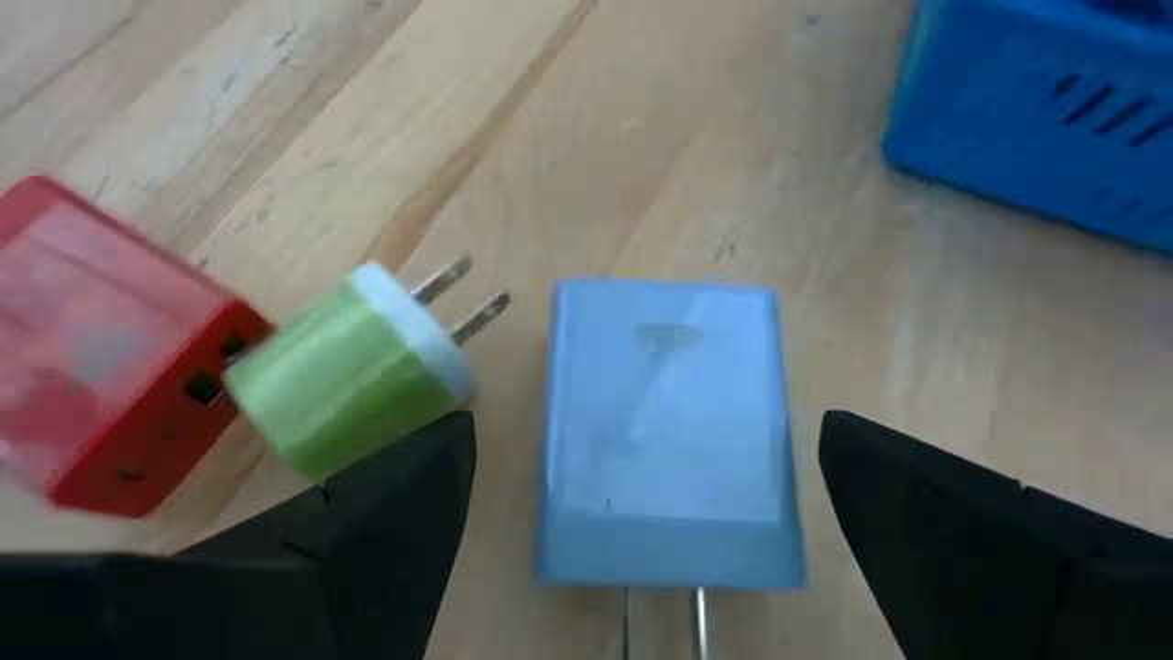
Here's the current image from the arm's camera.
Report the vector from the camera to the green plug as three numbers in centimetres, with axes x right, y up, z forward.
-4.0, -0.7, 10.2
